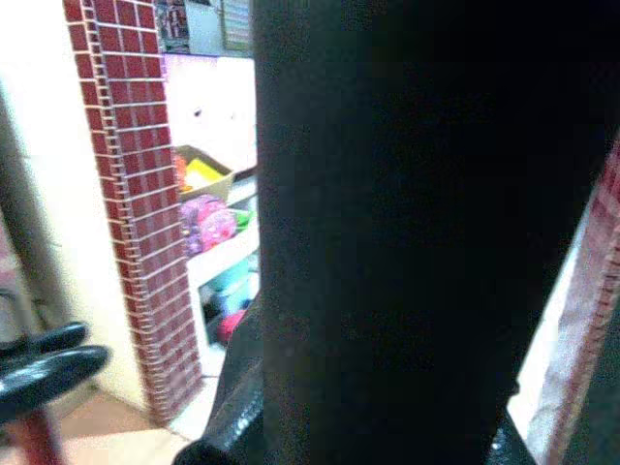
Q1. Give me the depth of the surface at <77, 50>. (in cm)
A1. 79.2 centimetres

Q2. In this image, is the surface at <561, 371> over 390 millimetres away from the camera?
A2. yes

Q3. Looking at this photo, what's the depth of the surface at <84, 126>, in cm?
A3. 85.3 centimetres

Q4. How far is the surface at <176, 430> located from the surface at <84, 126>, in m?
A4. 0.829 metres

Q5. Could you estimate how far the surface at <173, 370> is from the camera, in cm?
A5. 109.5 centimetres

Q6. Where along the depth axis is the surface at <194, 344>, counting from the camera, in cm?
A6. 116.3 centimetres

